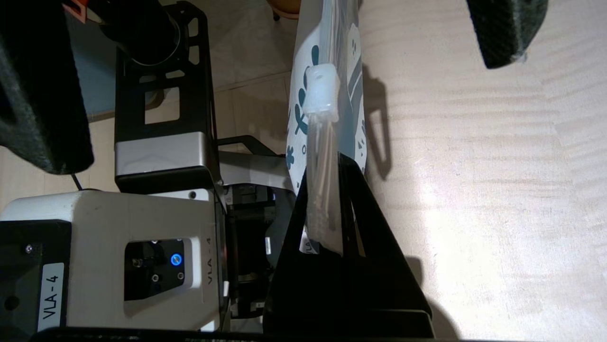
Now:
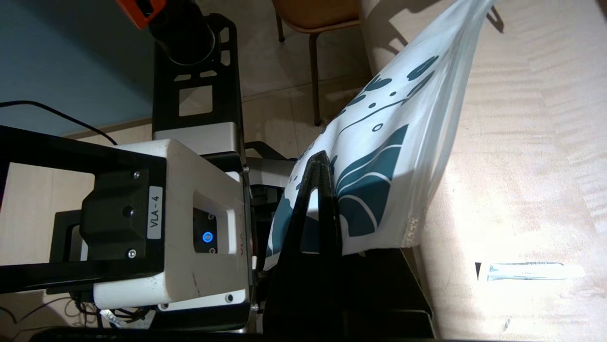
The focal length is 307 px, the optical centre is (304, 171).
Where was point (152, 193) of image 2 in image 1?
[48, 273]
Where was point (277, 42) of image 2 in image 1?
[271, 21]
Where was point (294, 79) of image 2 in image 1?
[289, 62]
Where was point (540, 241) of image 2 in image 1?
[542, 328]
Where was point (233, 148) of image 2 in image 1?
[201, 162]
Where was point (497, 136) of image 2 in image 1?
[495, 185]
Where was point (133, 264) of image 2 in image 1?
out of view
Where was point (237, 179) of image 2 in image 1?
[205, 199]
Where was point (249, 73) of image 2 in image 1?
[241, 56]
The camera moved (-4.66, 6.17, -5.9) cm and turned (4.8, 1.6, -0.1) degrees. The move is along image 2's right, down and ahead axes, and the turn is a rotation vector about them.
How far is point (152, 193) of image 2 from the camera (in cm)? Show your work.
In image 1: (48, 273)
Lens distortion: small
Without the rotation = (48, 273) rotated by (-4.8, -1.6, 0.1) degrees = (24, 305)
Parallax in x = 24 − 152 = -128 px
Pixels from centre = 24 − 304 = -280 px
Depth = (focal length × move right − pixels from centre × move ahead) / parallax = (307 × (-4.66) − (-280) × (-5.9)) / (-128) = (-1430.62 − 1652) / (-128) = -3082.62 / (-128) = 24.1 cm
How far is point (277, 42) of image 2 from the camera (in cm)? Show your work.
In image 1: (271, 21)
Lens distortion: small
Without the rotation = (271, 21) rotated by (-4.8, -1.6, 0.1) degrees = (264, 51)
Parallax in x = 264 − 277 = -13 px
Pixels from centre = 264 − 304 = -40 px
Depth = (focal length × move right − pixels from centre × move ahead) / parallax = (307 × (-4.66) − (-40) × (-5.9)) / (-13) = (-1430.62 − 236) / (-13) = -1666.62 / (-13) = 128.2 cm
